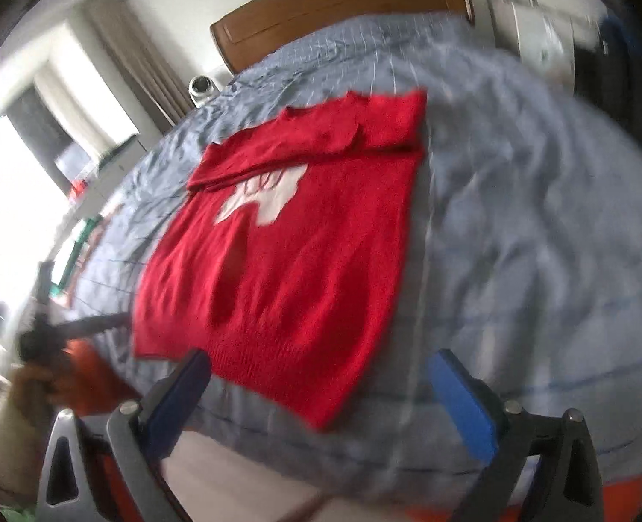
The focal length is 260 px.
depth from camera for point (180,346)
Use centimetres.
23.7 cm.
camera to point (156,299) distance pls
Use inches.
11.2 in.
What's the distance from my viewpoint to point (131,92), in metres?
1.604 m.
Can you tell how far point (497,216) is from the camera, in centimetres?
19.2 cm.
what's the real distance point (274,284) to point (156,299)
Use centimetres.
17.7 cm.
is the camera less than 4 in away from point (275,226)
No.
